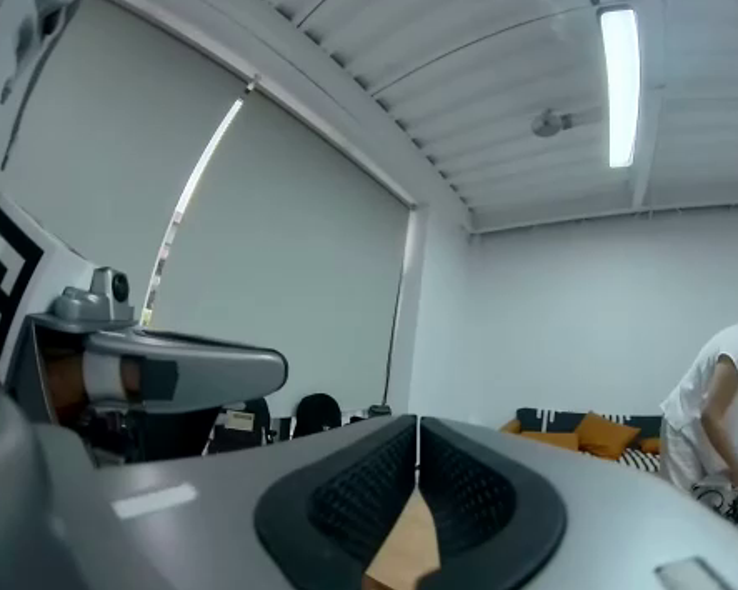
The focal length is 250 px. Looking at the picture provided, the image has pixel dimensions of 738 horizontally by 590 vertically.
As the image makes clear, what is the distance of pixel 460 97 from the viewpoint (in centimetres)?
145.8

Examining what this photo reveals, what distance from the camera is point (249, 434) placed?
108.4cm

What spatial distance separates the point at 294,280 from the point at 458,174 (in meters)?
1.895

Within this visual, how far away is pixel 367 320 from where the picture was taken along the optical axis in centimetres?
201.9

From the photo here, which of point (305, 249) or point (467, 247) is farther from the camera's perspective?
point (467, 247)

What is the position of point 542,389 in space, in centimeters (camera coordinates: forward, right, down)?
(205.0, 170.5, 96.8)

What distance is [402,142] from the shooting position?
75.96 inches

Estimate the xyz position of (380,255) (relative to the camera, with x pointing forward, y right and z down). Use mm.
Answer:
(2159, 96, -339)

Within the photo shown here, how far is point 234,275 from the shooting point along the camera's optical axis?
1.330 m

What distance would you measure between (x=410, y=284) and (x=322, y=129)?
57.39 inches

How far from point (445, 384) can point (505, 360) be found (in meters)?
0.725

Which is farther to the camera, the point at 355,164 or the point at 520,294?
the point at 520,294

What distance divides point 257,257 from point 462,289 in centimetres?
216.3

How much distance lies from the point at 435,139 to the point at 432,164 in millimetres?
323

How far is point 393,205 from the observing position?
2.304 m

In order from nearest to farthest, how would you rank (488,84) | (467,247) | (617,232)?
(488,84) → (617,232) → (467,247)

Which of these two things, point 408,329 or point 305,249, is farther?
point 408,329

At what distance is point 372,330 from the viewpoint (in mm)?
2056

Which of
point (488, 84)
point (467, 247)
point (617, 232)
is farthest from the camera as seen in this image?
point (467, 247)

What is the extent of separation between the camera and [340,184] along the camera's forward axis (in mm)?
1857

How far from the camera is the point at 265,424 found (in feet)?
3.793

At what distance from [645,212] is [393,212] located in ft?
8.878

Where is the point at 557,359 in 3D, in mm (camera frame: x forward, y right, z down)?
(2019, 1849, 656)
